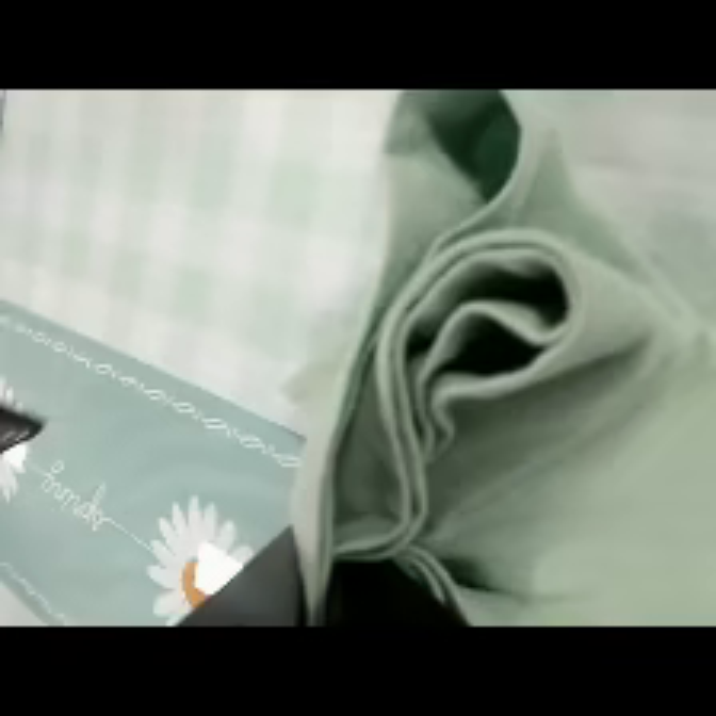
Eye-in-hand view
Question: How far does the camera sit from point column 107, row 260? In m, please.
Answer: about 0.605 m

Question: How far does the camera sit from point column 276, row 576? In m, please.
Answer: about 0.152 m

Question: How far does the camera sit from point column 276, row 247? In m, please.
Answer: about 0.471 m

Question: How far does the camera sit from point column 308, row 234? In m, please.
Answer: about 0.452 m

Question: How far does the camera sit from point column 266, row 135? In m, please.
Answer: about 0.474 m

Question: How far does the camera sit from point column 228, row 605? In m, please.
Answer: about 0.138 m

